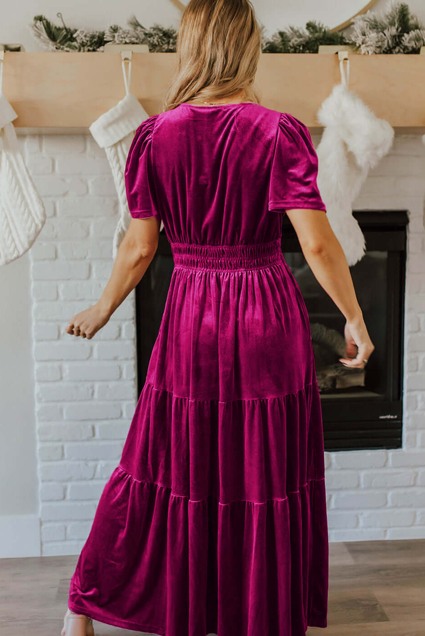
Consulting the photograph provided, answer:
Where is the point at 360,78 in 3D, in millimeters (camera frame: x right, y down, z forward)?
(408, -663, 1724)

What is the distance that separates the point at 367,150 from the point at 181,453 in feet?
3.11

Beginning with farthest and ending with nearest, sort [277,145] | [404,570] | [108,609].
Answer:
[404,570] > [108,609] > [277,145]

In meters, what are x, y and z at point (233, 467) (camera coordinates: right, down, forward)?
(0.04, 0.33, 1.35)

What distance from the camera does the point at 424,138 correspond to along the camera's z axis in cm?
175

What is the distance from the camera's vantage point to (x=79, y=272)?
1946 millimetres

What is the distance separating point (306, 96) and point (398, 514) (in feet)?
4.61

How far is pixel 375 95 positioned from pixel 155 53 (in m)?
0.62

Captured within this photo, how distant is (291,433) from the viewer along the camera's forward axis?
138 cm

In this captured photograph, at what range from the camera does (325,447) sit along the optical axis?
210cm

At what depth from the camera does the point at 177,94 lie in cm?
129

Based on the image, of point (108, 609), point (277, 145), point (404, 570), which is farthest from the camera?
point (404, 570)

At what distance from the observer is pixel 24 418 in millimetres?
2038

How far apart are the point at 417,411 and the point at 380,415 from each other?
121mm

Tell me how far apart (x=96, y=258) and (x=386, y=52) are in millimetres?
1046

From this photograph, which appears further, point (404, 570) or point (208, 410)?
point (404, 570)

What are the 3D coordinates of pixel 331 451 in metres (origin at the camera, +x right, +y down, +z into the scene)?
(0.40, 0.45, 2.11)

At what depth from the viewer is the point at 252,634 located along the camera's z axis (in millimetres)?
1364

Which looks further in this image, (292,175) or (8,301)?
(8,301)

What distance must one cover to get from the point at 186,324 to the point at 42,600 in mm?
1013

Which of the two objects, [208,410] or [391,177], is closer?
[208,410]

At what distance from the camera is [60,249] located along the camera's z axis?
76.1 inches

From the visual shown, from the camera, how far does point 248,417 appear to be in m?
1.32
